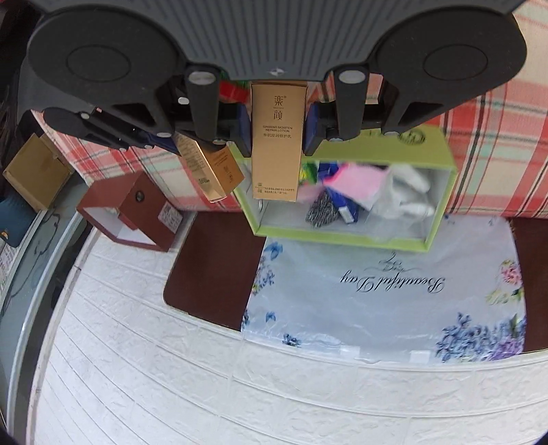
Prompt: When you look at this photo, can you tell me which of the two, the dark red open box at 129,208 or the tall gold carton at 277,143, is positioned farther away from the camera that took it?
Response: dark red open box

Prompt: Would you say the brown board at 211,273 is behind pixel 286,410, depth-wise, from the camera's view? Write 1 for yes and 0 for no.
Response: 1

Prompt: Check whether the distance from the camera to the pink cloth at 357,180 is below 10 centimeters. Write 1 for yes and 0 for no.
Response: 0

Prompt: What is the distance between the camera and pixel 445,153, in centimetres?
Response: 22.8

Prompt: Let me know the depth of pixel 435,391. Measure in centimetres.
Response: 24.9

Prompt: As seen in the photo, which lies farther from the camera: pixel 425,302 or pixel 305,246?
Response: pixel 305,246

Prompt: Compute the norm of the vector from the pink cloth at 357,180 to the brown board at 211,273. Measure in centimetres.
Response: 33.7

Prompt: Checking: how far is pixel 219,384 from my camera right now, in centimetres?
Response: 36.2

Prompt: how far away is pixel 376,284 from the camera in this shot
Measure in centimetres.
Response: 36.6

